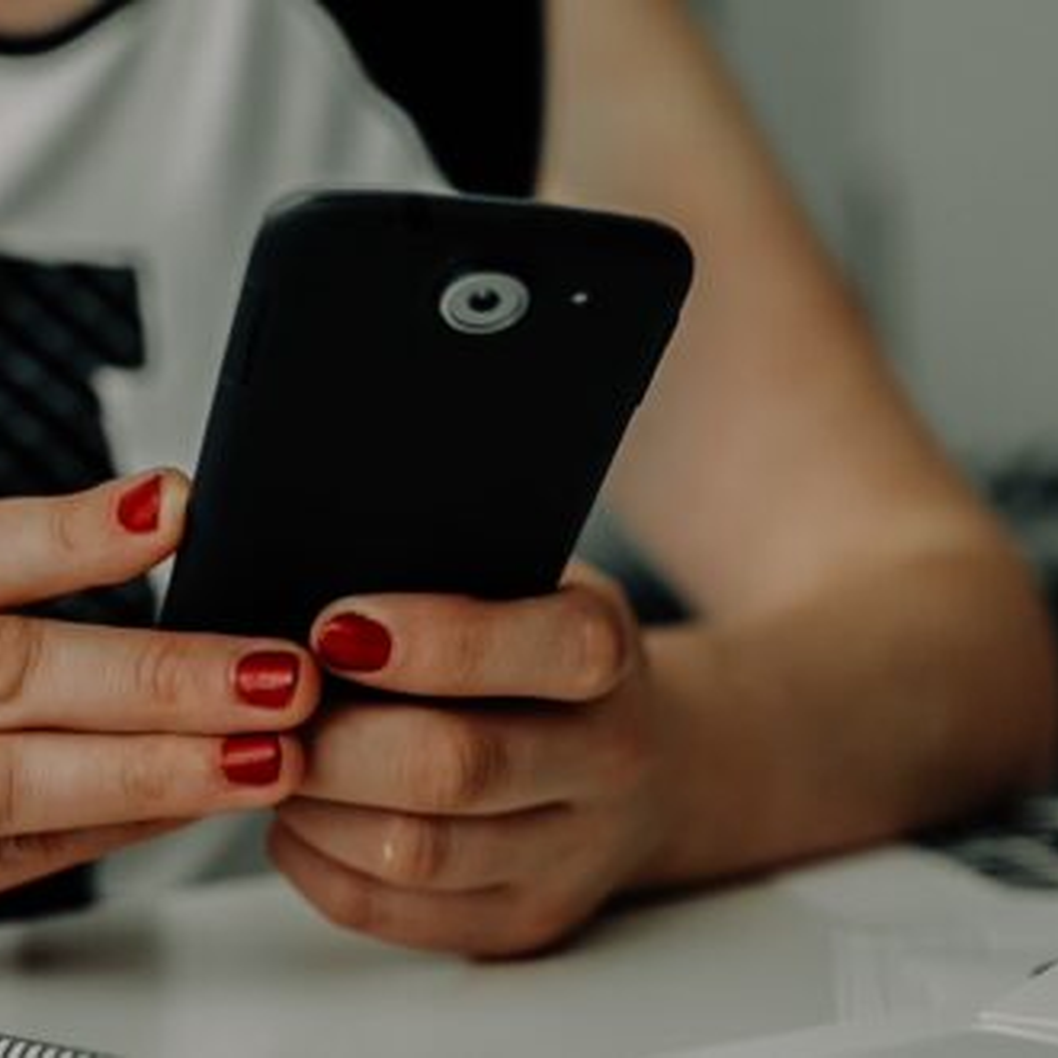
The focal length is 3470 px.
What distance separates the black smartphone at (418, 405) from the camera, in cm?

Estimated at 55.8 cm.

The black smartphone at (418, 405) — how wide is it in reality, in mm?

roughly 75 mm

